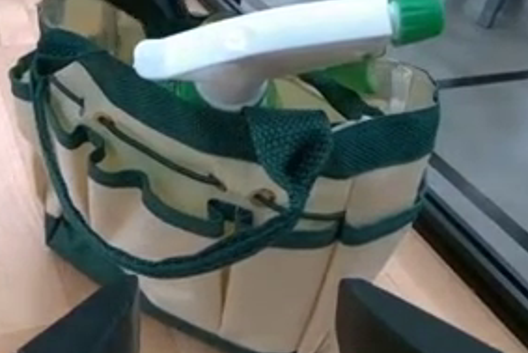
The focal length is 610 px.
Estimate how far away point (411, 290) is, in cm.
37.6
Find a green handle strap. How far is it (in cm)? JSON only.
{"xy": [290, 133], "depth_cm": 20.2}
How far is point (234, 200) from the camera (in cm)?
23.1
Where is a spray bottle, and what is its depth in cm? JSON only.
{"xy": [222, 58], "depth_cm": 17.7}
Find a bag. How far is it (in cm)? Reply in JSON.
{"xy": [252, 204], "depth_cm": 22.7}
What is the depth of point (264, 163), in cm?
21.1
